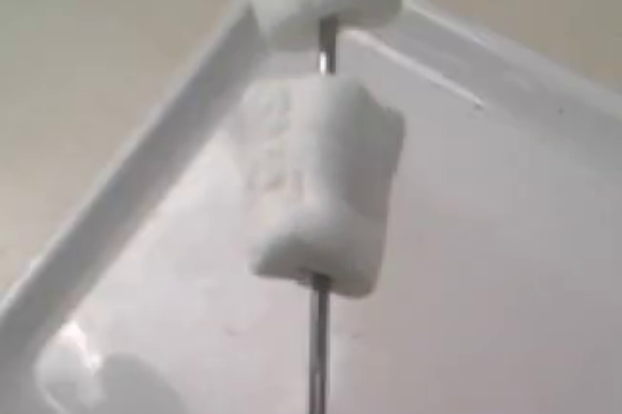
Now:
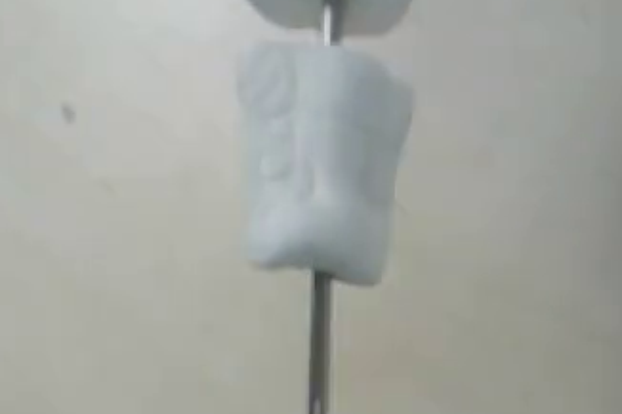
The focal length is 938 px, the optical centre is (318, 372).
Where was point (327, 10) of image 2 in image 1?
moved
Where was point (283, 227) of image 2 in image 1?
moved
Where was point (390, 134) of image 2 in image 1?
moved
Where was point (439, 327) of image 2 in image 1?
out of view
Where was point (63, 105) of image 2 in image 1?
out of view
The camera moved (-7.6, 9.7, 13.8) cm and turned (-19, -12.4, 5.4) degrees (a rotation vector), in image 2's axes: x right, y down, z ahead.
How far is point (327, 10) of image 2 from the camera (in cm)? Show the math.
Same point in image 1: it moved, so can't triangulate
Depth by eye ≈ 11.4 cm
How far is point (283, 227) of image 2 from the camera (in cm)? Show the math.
Same point in image 1: it moved, so can't triangulate
Depth by eye ≈ 10.4 cm
